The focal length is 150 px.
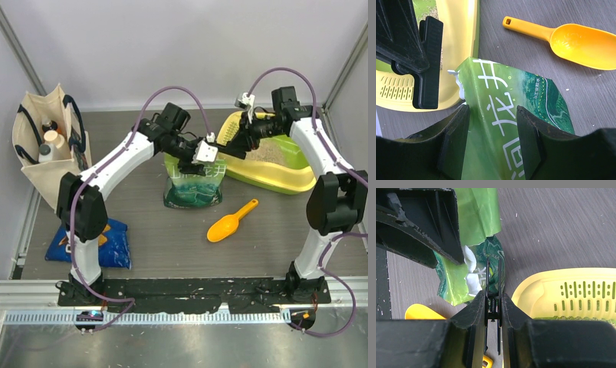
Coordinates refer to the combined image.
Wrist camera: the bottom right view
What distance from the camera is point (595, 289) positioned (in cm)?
21.7

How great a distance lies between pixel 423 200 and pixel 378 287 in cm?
43.4

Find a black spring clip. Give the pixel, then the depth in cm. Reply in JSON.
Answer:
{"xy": [493, 296], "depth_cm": 13.9}

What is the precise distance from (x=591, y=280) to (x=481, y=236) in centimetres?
17.4

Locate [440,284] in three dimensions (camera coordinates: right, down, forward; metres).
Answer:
(-0.104, 0.013, 0.271)

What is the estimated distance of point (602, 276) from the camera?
0.720 ft

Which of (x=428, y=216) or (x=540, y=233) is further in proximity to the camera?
(x=540, y=233)

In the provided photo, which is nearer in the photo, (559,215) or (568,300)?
(568,300)

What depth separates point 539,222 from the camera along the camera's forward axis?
36.3 centimetres

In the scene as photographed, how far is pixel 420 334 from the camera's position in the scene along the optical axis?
3.2 centimetres

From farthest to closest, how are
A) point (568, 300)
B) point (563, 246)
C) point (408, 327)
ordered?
point (563, 246), point (568, 300), point (408, 327)

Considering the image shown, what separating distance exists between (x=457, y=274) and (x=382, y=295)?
39.2 cm

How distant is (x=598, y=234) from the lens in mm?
323

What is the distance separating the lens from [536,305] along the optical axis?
8.87 inches

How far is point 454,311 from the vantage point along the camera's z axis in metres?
0.368

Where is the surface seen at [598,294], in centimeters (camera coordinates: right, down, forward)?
(15.3, 2.5, 21.7)

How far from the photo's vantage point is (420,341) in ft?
0.104

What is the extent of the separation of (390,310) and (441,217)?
394 millimetres
